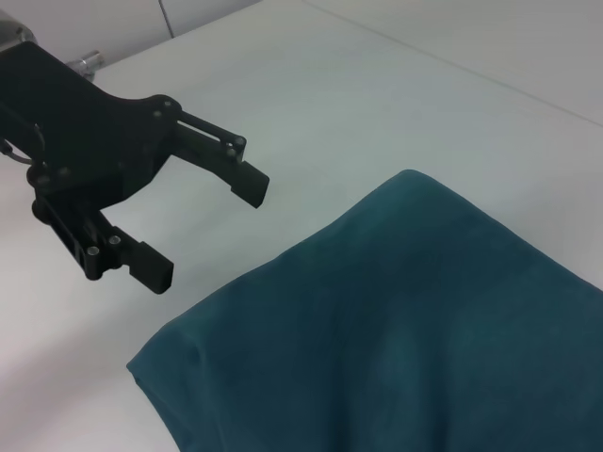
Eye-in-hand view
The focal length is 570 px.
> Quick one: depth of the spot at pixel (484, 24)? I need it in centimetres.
61.7 centimetres.
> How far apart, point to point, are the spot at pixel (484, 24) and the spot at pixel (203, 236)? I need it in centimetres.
38.9 centimetres.
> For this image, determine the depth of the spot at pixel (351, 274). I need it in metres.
0.389 metres.
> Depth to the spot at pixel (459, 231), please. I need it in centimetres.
39.8 centimetres.
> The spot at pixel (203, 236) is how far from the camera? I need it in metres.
0.455 metres.
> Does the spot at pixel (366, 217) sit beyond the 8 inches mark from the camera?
Yes.
